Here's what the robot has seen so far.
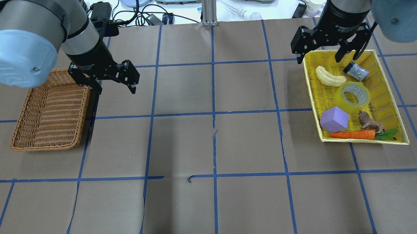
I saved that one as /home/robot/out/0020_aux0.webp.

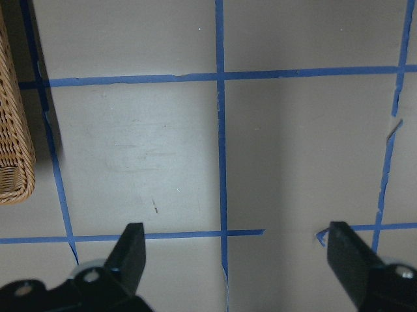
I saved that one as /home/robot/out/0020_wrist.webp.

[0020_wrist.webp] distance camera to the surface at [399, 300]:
8.3 cm.
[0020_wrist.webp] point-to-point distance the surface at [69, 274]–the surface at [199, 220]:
23.5 cm.
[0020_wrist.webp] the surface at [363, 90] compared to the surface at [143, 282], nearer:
The surface at [363, 90].
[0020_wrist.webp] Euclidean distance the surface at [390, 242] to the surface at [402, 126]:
19.0 cm.
